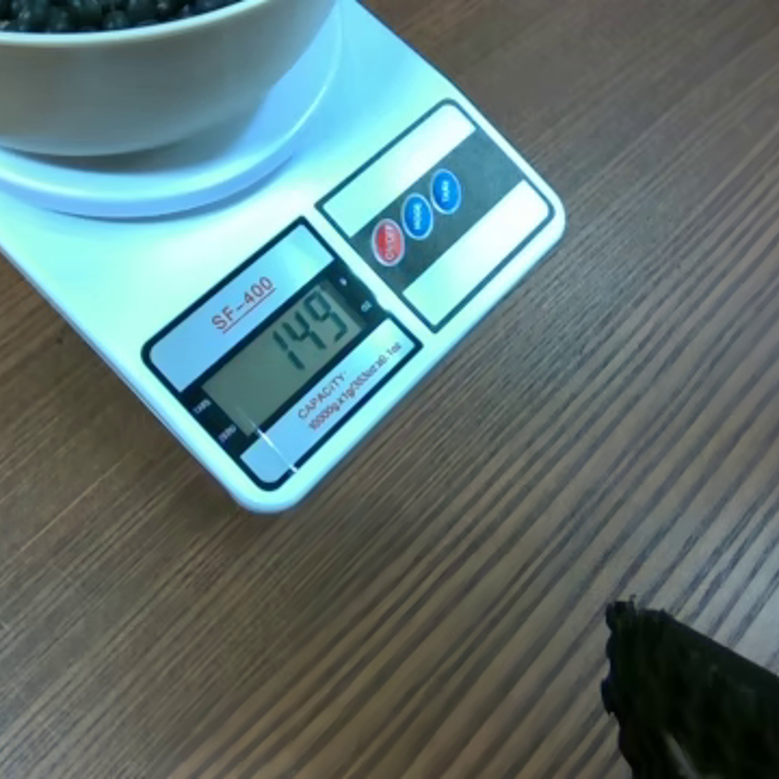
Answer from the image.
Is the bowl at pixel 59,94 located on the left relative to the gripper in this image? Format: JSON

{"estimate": true}

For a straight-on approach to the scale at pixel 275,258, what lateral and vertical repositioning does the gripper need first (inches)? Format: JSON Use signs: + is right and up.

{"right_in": -0.2, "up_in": 0.6}

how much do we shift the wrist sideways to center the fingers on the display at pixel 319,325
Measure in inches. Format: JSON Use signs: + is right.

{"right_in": 0.3}

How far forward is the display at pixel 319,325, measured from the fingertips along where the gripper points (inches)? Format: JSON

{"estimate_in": 5.1}

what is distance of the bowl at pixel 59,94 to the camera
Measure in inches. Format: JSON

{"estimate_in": 5.7}

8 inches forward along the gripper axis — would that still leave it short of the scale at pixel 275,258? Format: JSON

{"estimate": false}

